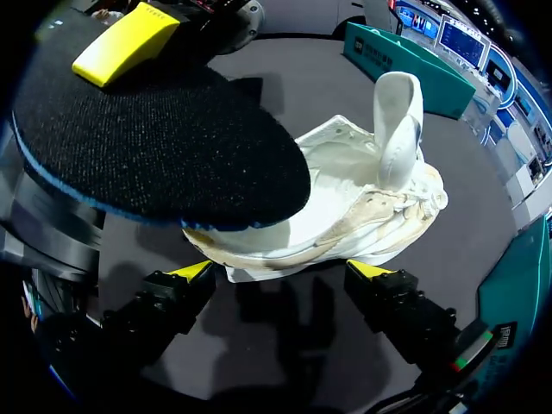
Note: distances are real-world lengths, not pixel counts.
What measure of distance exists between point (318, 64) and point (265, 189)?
1.761 feet

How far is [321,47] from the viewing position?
0.52m

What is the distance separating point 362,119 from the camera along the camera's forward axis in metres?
0.29

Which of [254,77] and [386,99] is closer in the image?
[386,99]

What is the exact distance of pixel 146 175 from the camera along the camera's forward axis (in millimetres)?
36

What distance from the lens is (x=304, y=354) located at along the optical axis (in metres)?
0.14

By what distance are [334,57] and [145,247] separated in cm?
70.4

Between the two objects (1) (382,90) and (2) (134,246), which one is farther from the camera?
(2) (134,246)

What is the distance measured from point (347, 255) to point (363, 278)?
0.04 meters

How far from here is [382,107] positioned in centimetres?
9.8

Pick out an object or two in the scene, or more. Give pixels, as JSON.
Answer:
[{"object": "shoe", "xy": [345, 208]}]

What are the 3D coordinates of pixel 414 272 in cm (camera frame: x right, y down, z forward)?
(16.6, 9.0, 16.6)

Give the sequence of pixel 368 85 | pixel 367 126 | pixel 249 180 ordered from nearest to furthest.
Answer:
1. pixel 249 180
2. pixel 367 126
3. pixel 368 85

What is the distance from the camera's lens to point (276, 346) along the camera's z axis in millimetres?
142

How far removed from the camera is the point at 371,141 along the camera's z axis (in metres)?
0.13

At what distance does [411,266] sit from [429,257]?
3.5cm

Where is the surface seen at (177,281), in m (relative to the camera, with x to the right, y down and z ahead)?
(-0.045, 0.037, 0.065)

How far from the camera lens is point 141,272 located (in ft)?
0.58
